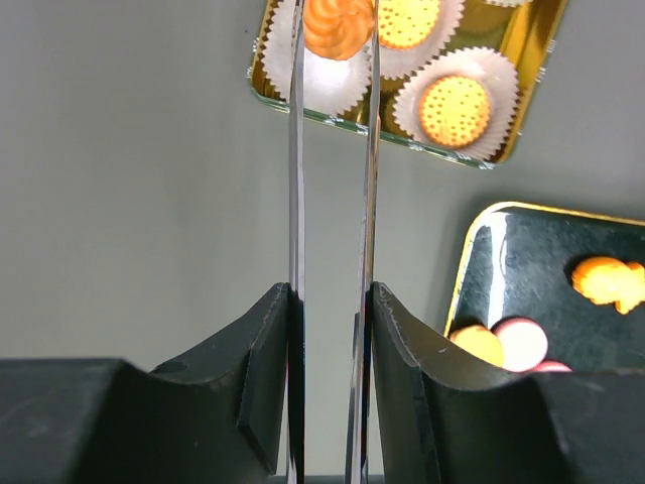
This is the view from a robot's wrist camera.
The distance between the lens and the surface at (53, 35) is 28.2 cm.
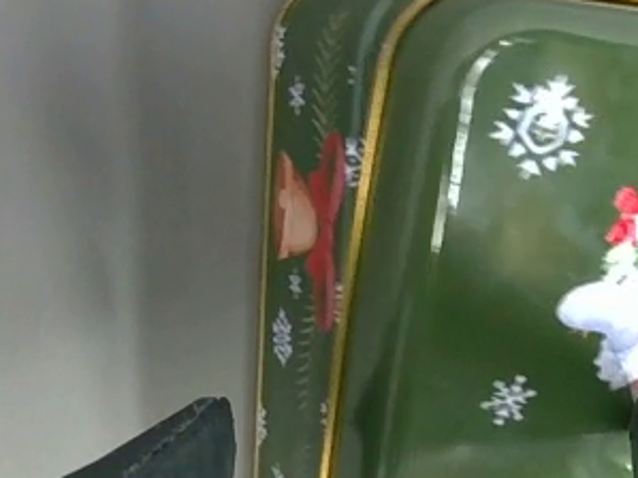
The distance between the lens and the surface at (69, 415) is 17.5 cm.
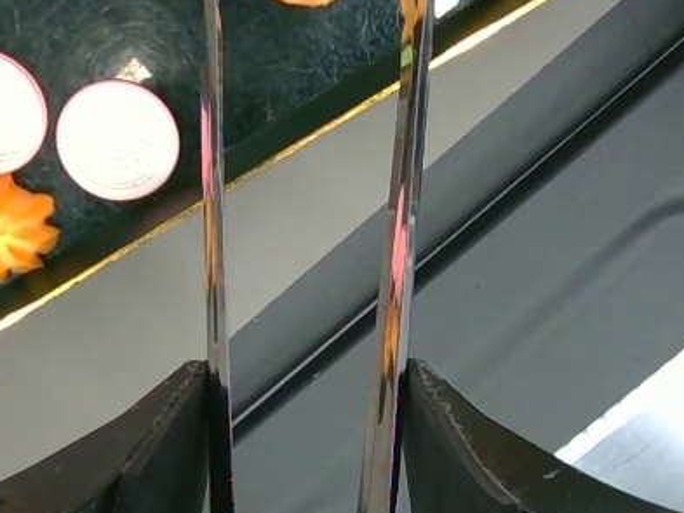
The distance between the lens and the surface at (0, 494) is 7.4 cm.
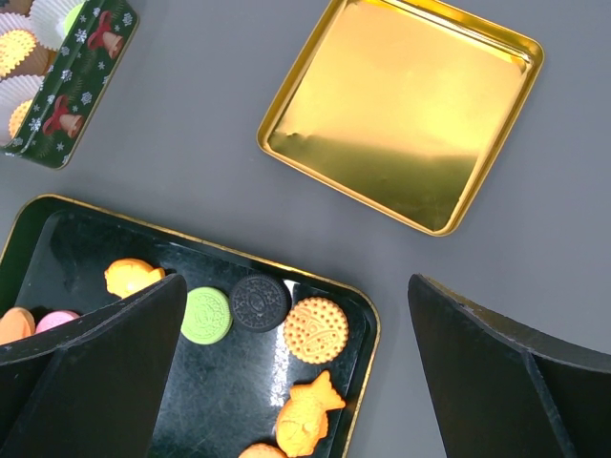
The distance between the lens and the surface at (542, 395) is 6.7 cm.
